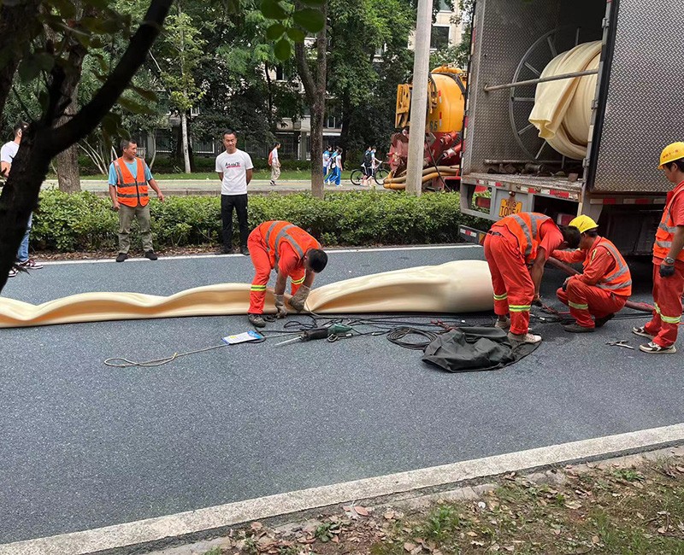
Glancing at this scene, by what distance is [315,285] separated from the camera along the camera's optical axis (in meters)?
7.03

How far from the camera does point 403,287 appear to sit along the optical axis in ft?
20.0

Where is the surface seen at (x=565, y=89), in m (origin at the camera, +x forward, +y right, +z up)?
(7.07, 2.67, 2.25)

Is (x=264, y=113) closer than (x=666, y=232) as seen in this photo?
No

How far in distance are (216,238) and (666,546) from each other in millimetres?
7393

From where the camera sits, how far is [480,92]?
7828mm

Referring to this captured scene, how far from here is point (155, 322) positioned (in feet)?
18.7

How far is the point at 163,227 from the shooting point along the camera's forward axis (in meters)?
8.66

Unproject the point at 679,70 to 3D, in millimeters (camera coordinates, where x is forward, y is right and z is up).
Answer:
(6090, 3465, 2130)

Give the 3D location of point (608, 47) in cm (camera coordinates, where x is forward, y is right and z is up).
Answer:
(579, 260, 225)

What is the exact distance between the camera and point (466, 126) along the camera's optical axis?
8.03m

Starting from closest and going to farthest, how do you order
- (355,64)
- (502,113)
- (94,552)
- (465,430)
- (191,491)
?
(94,552) → (191,491) → (465,430) → (502,113) → (355,64)

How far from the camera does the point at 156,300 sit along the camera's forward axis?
19.0 feet

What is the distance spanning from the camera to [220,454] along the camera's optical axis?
344cm

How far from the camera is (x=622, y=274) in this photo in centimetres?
557

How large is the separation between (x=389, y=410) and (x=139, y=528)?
185 centimetres

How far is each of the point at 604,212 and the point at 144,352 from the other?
4933mm

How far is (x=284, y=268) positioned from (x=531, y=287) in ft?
7.17

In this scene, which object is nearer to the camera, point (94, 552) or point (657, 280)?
point (94, 552)

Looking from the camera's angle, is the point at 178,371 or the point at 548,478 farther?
the point at 178,371

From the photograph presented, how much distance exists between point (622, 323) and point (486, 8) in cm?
425

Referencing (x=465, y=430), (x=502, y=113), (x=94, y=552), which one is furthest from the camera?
(x=502, y=113)

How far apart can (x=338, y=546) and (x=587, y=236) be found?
404cm
